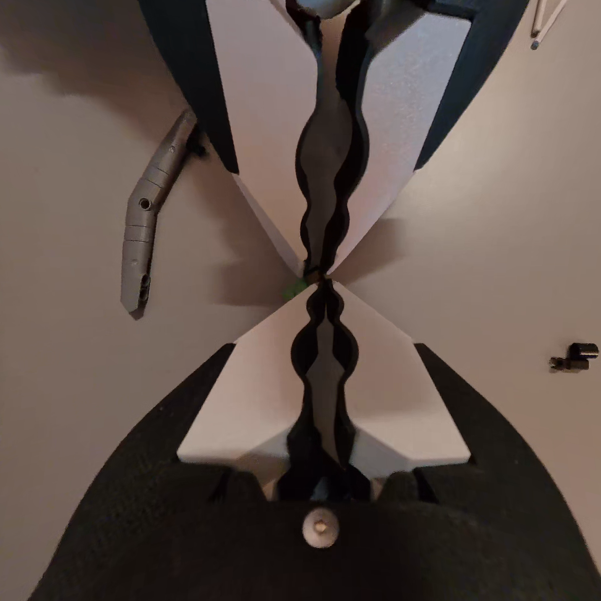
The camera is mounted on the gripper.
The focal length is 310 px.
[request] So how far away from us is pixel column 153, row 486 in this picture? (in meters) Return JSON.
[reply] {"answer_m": 0.059}
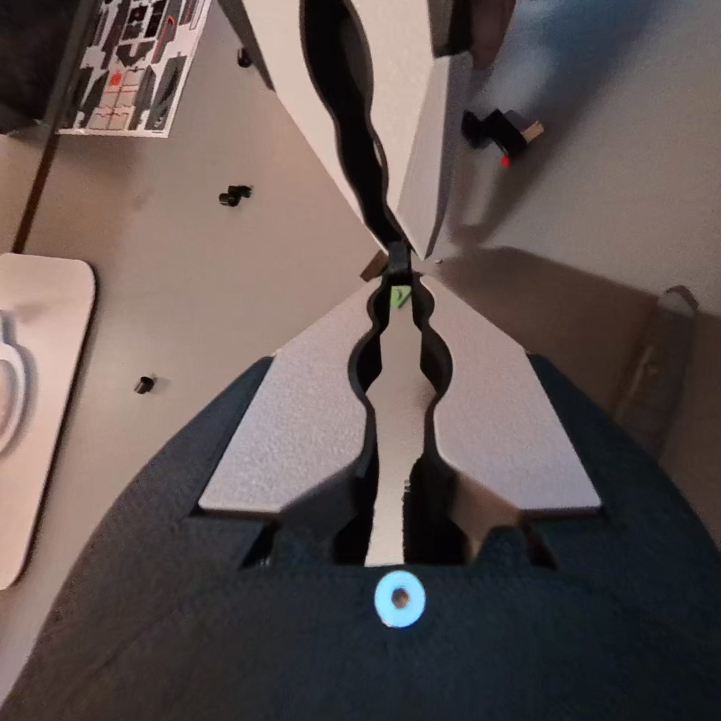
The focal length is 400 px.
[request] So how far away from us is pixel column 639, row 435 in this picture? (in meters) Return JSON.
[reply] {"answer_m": 0.124}
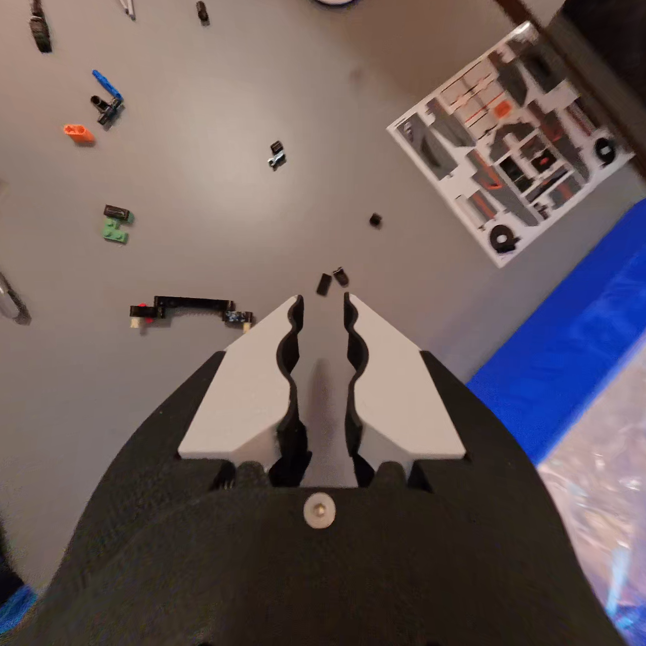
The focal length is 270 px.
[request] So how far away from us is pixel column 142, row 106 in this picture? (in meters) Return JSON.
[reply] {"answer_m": 0.211}
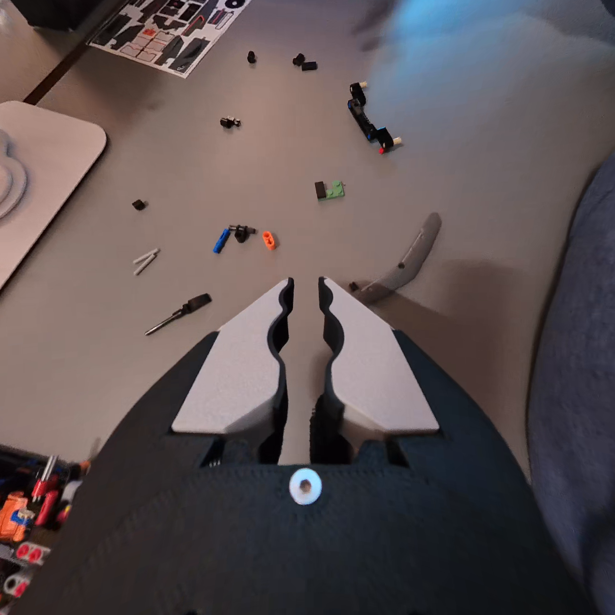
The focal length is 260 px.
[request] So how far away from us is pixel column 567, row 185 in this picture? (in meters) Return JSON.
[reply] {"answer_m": 0.220}
